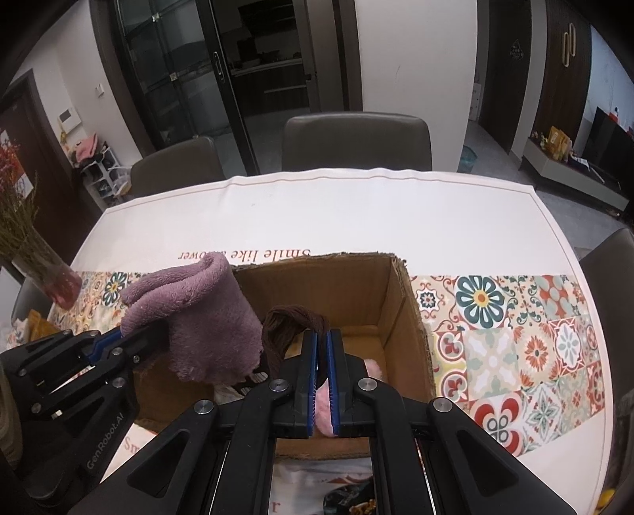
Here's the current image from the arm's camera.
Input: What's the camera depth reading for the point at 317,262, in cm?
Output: 20.1
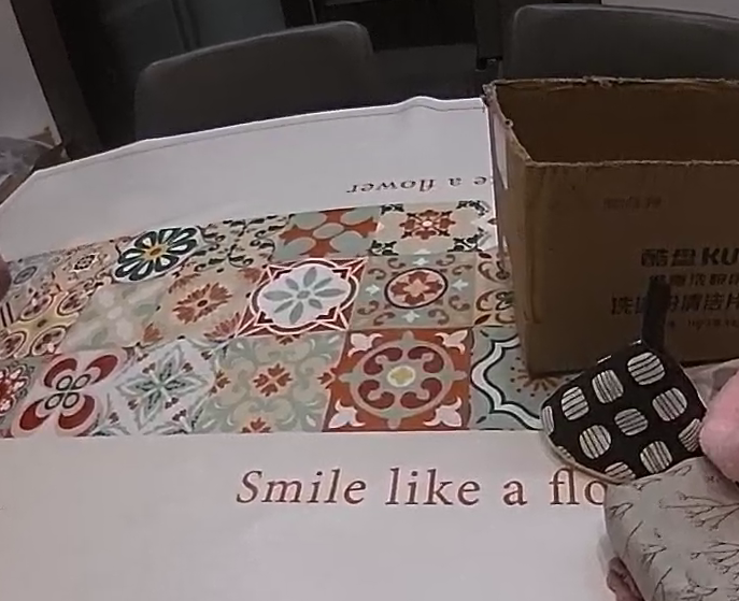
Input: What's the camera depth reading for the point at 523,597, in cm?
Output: 30.2
